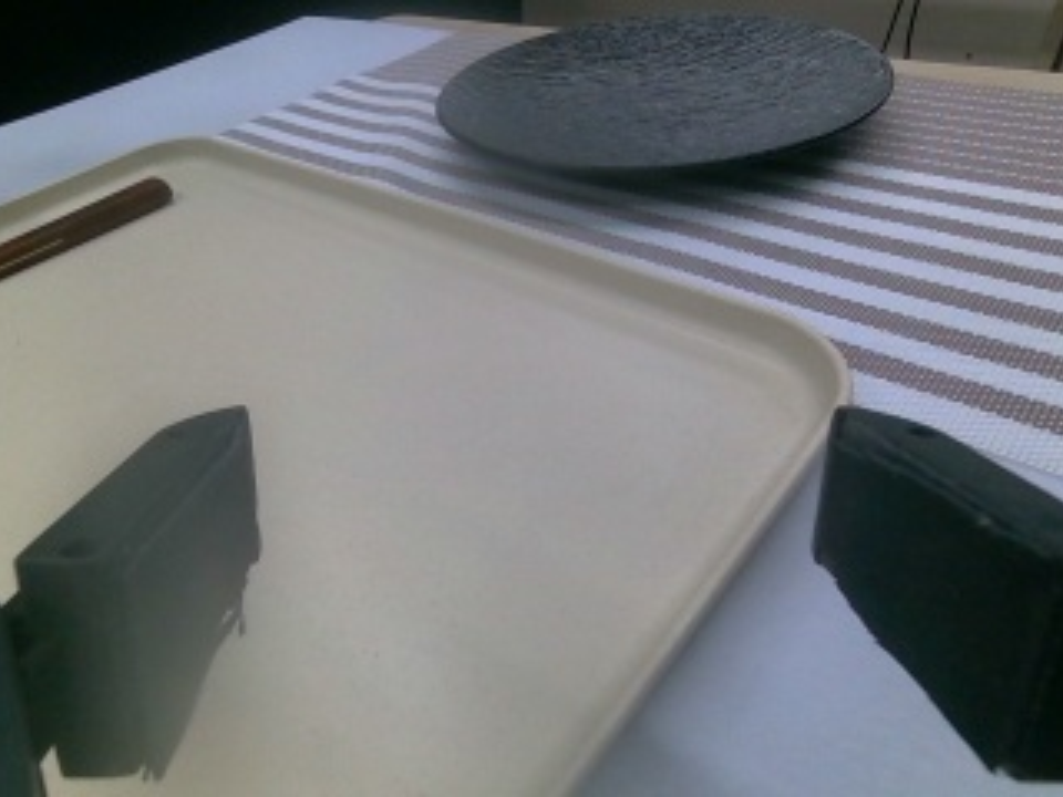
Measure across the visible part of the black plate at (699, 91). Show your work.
Actual size: about 20.1 cm
Opposite edges: (439, 105), (890, 80)
Size in the image = sqrt((890 - 439)^2 + (105 - 80)^2) = 452 px
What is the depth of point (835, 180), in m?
0.29
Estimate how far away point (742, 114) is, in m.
0.33
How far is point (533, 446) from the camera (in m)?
0.19
